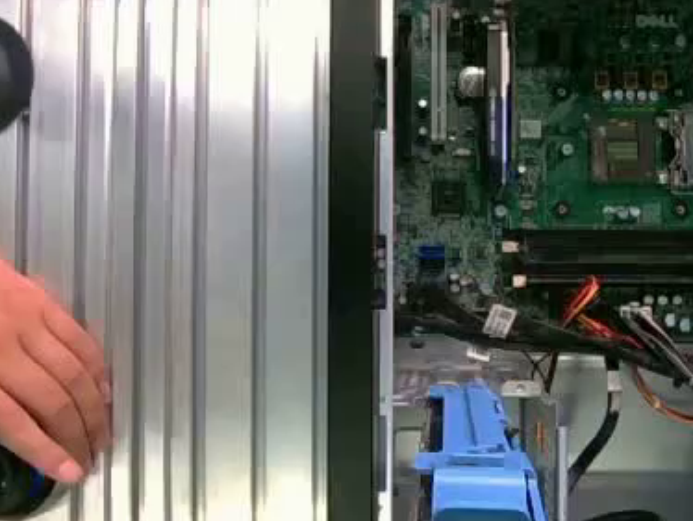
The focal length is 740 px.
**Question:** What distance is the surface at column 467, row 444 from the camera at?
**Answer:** Roughly 6.3 in.

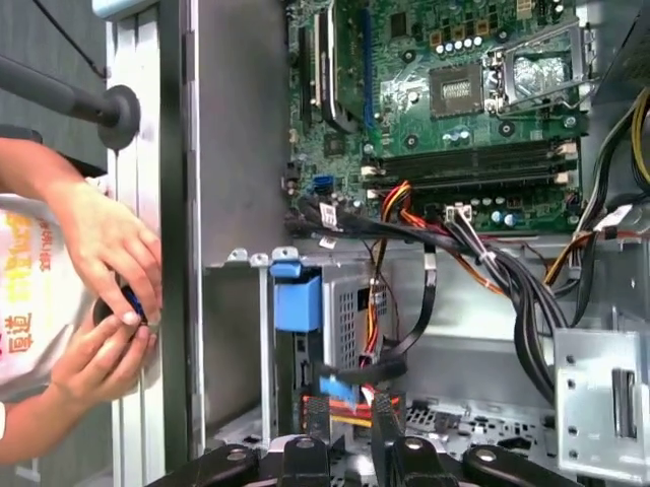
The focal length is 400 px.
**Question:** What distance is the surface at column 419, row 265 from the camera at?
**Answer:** Roughly 14.0 in.

